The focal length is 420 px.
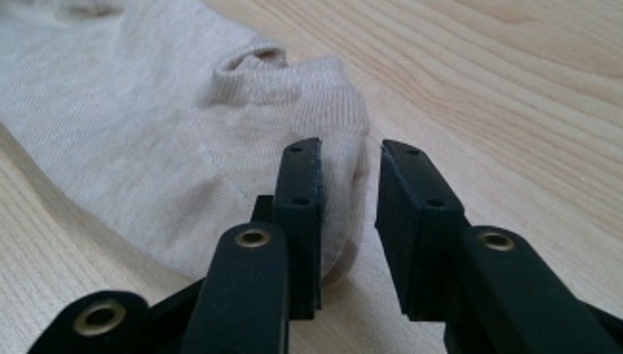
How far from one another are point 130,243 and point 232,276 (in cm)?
7.2

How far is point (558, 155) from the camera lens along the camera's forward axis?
0.492 feet

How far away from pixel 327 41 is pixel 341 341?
121 millimetres

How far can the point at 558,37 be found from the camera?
18.3 cm

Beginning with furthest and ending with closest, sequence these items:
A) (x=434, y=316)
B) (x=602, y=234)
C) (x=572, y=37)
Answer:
(x=572, y=37)
(x=602, y=234)
(x=434, y=316)

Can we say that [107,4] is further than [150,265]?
Yes

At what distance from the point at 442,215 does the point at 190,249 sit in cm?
6.3

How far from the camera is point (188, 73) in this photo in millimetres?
139

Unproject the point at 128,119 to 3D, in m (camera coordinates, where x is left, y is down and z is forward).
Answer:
(0.057, -0.018, 0.130)

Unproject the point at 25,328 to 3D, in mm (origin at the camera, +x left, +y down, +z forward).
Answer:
(79, 42, 117)

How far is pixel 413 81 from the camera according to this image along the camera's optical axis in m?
0.167

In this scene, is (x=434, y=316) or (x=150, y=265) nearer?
(x=434, y=316)

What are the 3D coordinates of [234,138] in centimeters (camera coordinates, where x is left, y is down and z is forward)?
(2.2, -1.1, 12.1)

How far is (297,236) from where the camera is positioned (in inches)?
2.89

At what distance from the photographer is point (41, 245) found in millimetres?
129

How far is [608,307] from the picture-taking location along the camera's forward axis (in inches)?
4.82

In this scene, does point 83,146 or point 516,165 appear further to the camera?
point 516,165

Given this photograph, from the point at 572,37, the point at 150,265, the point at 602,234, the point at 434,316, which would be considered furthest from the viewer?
the point at 572,37

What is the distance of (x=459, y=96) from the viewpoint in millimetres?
163

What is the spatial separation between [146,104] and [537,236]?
0.133 m

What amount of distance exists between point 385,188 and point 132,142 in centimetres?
7.7

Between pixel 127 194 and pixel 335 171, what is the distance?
0.186ft

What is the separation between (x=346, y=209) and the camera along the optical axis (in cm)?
10.5
